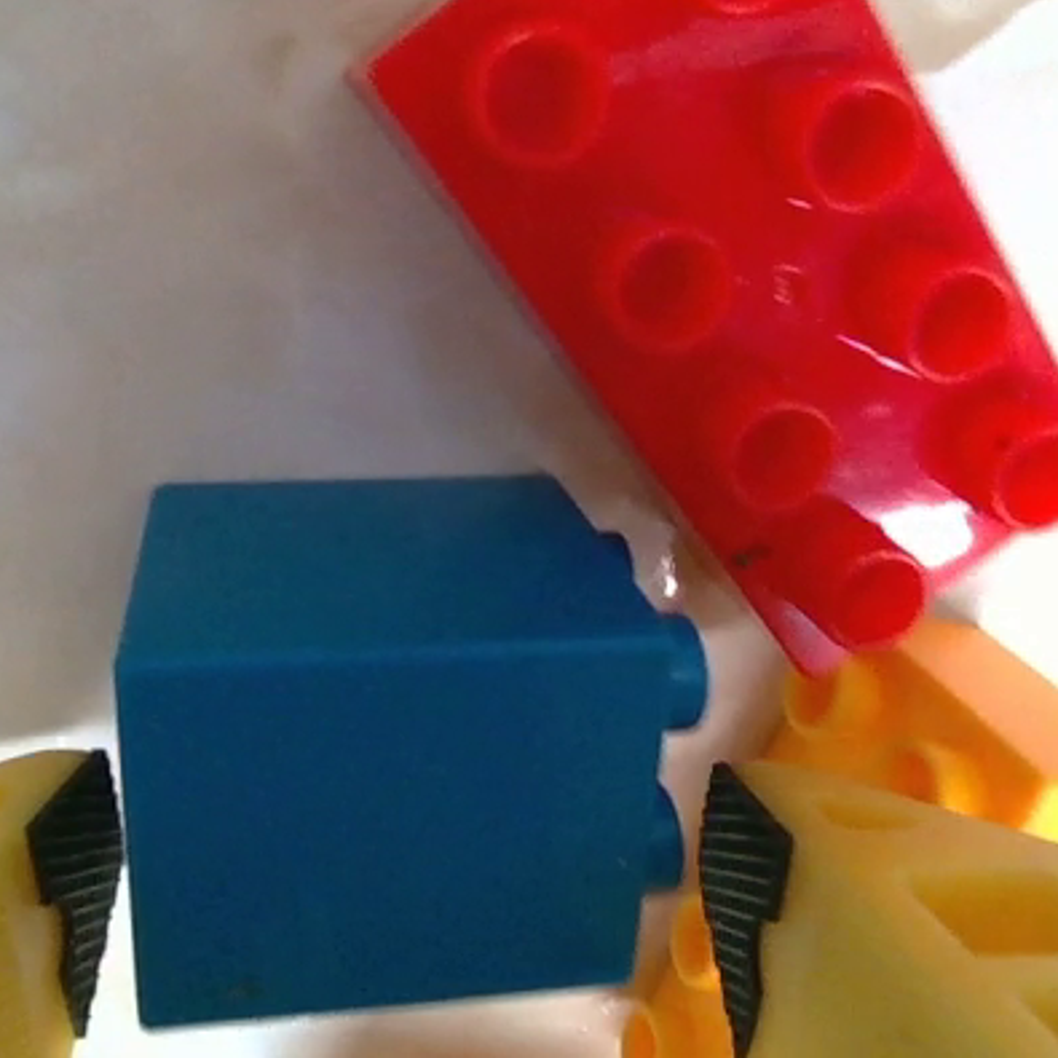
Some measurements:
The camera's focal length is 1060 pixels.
Give an estimate of the distance between the red eight-stud brick at (743, 242) and the orange brick at (957, 764).
(A) 2.8 cm
(B) 1.0 cm
(C) 4.9 cm
(D) 1.6 cm
C
width of the blue brick at (381, 751)?
(A) 2.0 cm
(B) 4.2 cm
(C) 1.0 cm
B
Give the depth of the blue brick at (381, 751) relative to the camera.
(A) 3.8 cm
(B) 7.2 cm
B
i need the depth for the red eight-stud brick at (743, 242)
(A) 4.0 cm
(B) 7.8 cm
B
Could you estimate how far the orange brick at (957, 764) is from the camera?
(A) 4.3 cm
(B) 18.5 cm
(C) 8.9 cm
(D) 2.1 cm
C
